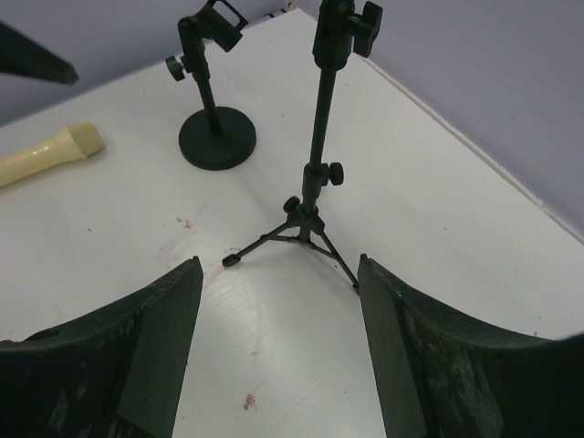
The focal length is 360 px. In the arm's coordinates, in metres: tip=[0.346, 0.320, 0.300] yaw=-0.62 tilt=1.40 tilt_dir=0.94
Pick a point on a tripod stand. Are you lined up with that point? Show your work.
Tripod stand: at (341, 25)
Spot straight below the gripper: (273, 368)
Error right in the picture ≈ 0.032 m
Error up in the picture ≈ 0.131 m
Picture right, in the arm's axes = (cos(yaw), sin(yaw)) = (cos(-0.62), sin(-0.62)) = (0.814, -0.581)
Picture up, in the arm's axes = (-sin(yaw), cos(yaw)) = (0.581, 0.814)
Move = error right · picture right + error up · picture up = 0.032 · (0.814, -0.581) + 0.131 · (0.581, 0.814) = (0.102, 0.088) m
Goal = tip + move = (0.346, 0.320) + (0.102, 0.088) = (0.448, 0.408) m
Length of the move = √(0.102² + 0.088²) = 0.135 m
Lined up (within 0.02 m)? 0.135 ≥ 0.02, so no
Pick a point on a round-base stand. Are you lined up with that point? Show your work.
Round-base stand: at (207, 151)
Spot straight below the gripper: (273, 368)
Error right in the picture ≈ -0.100 m
Error up in the picture ≈ 0.290 m
Picture right, in the arm's axes = (cos(yaw), sin(yaw)) = (cos(-0.62), sin(-0.62)) = (0.814, -0.581)
Picture up, in the arm's axes = (-sin(yaw), cos(yaw)) = (0.581, 0.814)
Move = error right · picture right + error up · picture up = -0.100 · (0.814, -0.581) + 0.290 · (0.581, 0.814) = (0.087, 0.294) m
Goal = tip + move = (0.346, 0.320) + (0.087, 0.294) = (0.433, 0.614) m
Length of the move = √(0.087² + 0.294²) = 0.307 m
Lined up (within 0.02 m)? 0.307 ≥ 0.02, so no
